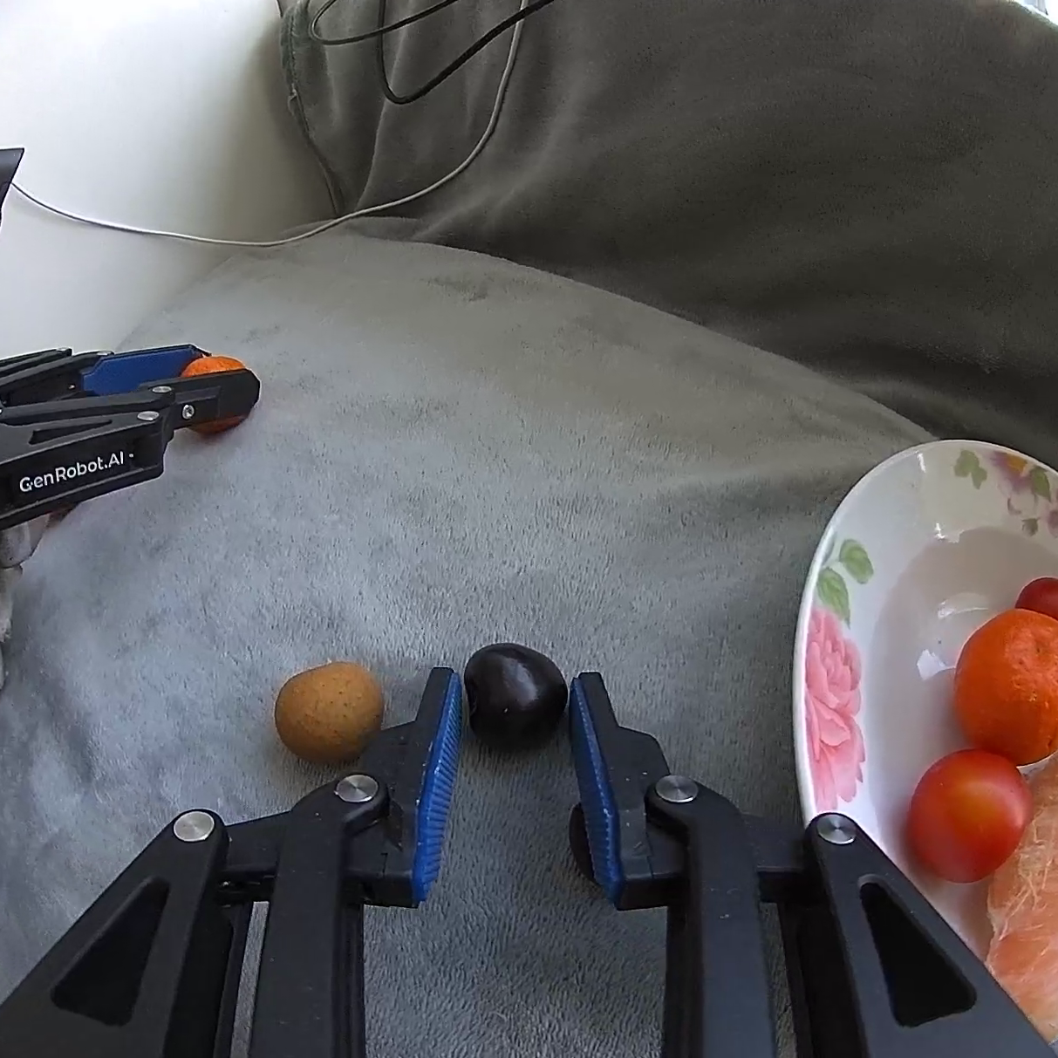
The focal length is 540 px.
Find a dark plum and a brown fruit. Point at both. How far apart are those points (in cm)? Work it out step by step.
Dark plum: at (514, 698), depth: about 11.3 cm
Brown fruit: at (330, 709), depth: about 11.4 cm
Difference in the image plane: about 4.2 cm
Depth difference = 11.4 - 11.3 = 0.1 cm
Distance = sqrt(difference in the image plane^2 + depth difference^2) = sqrt(4.2^2 + 0.1^2) = 4.2 cm
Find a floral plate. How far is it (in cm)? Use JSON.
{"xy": [854, 610], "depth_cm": 10.8}
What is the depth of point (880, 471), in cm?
11.9
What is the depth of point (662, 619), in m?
0.137
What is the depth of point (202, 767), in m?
0.124
